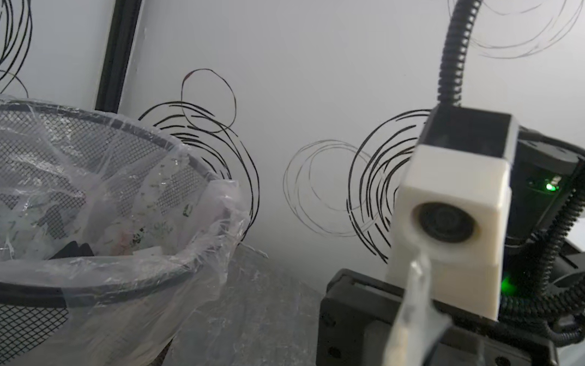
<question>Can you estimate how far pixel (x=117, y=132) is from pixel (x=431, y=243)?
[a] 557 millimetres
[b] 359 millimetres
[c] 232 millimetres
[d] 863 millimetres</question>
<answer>[b]</answer>
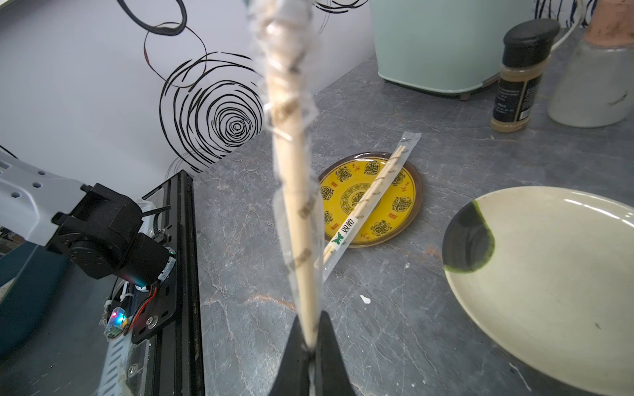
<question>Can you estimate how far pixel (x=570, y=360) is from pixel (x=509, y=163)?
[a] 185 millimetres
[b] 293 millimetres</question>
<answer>[a]</answer>
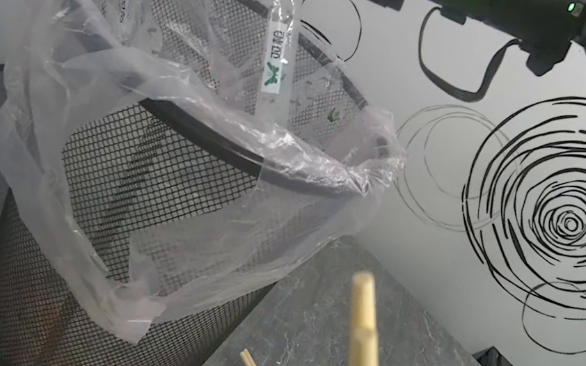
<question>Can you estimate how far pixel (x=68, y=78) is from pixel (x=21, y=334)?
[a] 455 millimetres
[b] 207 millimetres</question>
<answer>[b]</answer>
